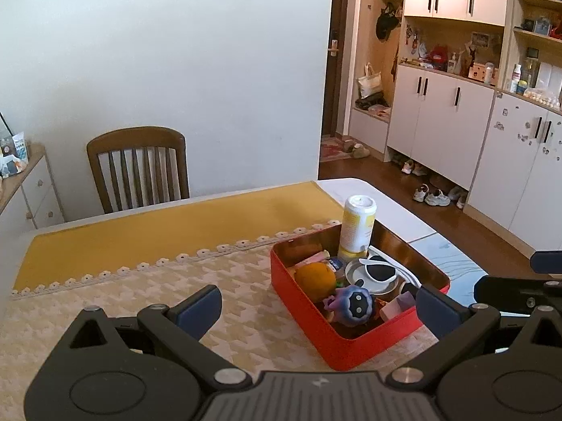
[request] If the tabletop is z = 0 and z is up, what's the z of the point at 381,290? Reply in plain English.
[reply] The point at 381,290 is 0.026 meters above the tabletop.
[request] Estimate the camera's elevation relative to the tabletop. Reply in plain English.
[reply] The lens's height over the tabletop is 0.315 meters.
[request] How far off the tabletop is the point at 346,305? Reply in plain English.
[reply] The point at 346,305 is 0.051 meters above the tabletop.
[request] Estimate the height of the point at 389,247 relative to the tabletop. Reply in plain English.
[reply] Relative to the tabletop, the height of the point at 389,247 is 0.036 meters.
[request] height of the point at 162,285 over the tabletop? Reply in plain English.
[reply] The point at 162,285 is 0.000 meters above the tabletop.
